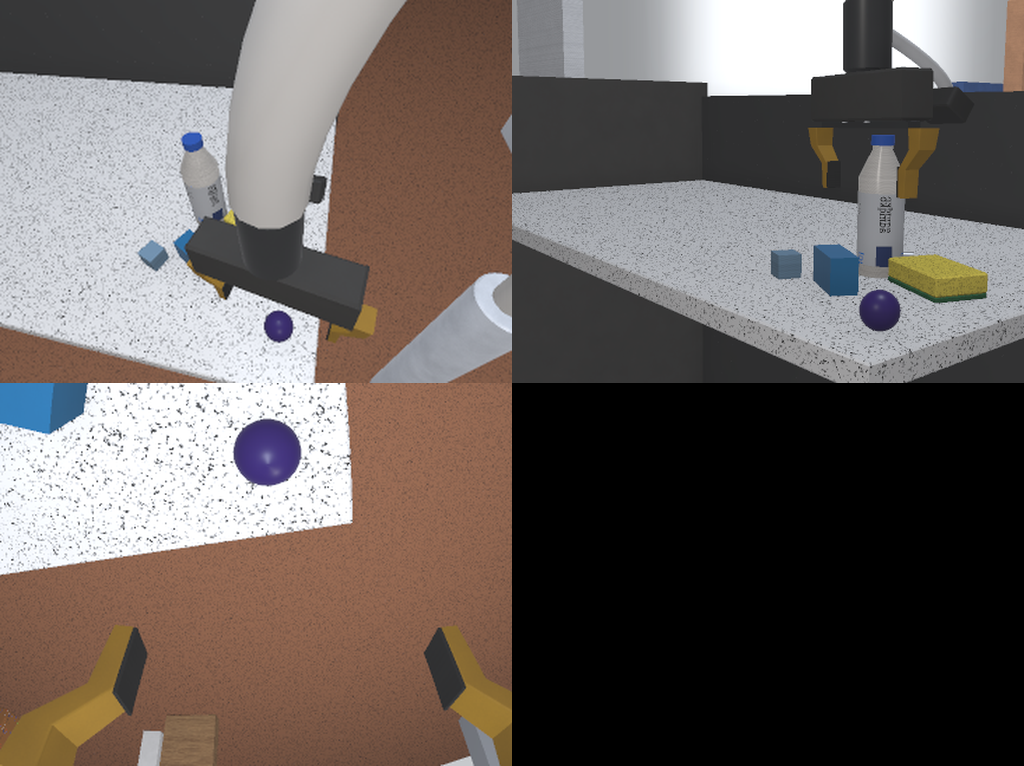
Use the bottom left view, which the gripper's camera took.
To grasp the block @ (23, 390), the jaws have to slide left.
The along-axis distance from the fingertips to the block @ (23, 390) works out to 89 mm.
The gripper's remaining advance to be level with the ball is 98 mm.
